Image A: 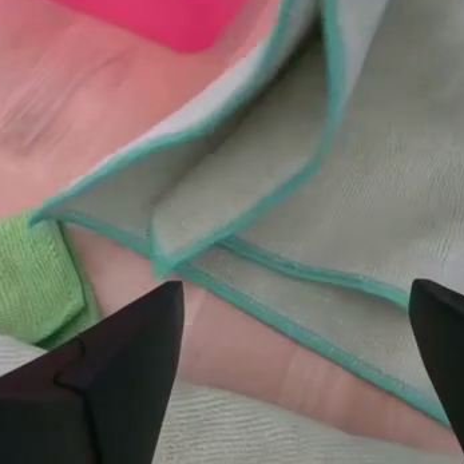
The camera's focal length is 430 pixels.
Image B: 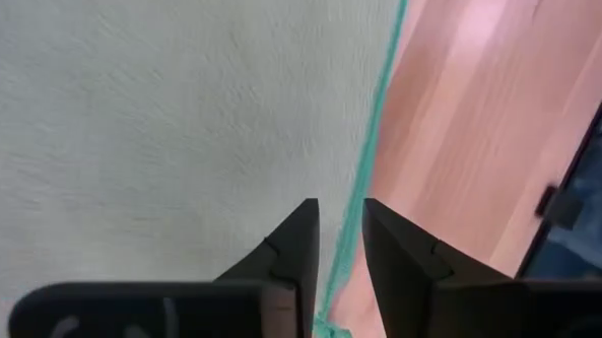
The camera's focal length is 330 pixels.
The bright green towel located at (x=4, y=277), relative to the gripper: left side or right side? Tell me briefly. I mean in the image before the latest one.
I'd say left.
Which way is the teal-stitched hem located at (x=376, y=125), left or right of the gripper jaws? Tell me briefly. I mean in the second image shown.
The teal-stitched hem located at (x=376, y=125)? right.
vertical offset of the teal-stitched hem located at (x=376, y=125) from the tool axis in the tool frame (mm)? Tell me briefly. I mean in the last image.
I'd say 20 millimeters up.
